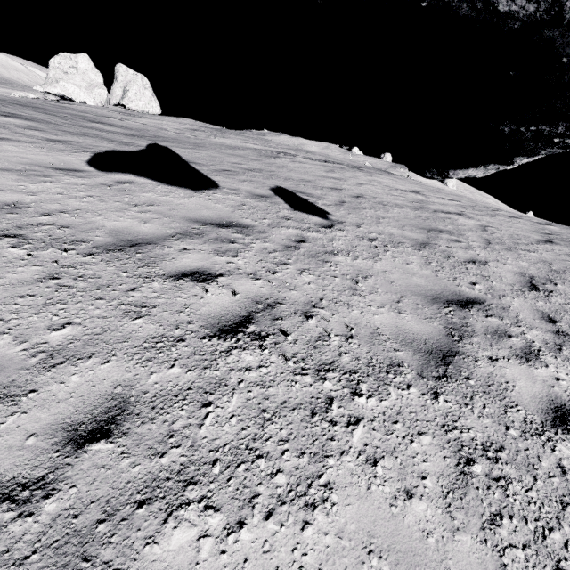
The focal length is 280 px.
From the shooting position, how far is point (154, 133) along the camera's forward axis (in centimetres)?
1450

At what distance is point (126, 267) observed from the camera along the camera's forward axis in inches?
135

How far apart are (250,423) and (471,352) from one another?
270 cm

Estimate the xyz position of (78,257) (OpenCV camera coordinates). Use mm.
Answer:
(-2470, -325, 3414)

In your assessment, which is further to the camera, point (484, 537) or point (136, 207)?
point (136, 207)

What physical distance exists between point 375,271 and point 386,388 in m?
2.55

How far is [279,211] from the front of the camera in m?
6.63

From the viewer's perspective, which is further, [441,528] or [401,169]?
[401,169]

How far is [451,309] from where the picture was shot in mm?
4082

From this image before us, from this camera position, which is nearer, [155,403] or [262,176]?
[155,403]

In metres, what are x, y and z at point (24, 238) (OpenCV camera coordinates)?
(-3.25, -0.58, 3.55)

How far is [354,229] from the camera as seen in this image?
6.55m

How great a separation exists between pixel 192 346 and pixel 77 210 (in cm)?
360

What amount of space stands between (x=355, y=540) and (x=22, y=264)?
3925 millimetres

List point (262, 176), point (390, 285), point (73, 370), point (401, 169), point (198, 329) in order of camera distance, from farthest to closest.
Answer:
point (401, 169), point (262, 176), point (390, 285), point (198, 329), point (73, 370)

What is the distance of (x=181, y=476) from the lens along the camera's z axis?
1678mm

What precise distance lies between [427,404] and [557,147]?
6.91ft

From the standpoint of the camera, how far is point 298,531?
61.4 inches

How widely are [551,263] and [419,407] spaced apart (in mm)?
7404

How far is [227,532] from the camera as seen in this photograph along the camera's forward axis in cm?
150

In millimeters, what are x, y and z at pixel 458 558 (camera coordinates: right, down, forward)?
(965, 1525, 1587)

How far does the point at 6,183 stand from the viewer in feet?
16.0

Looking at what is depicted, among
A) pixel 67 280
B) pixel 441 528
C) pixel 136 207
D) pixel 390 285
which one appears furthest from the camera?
pixel 136 207
